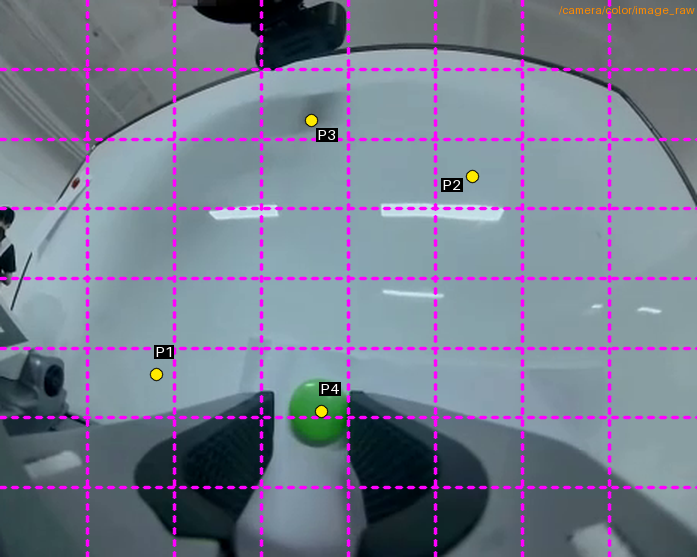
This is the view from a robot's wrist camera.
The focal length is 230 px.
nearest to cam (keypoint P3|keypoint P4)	keypoint P4
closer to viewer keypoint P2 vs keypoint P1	keypoint P1
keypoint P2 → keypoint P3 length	150 mm
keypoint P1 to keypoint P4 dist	110 mm
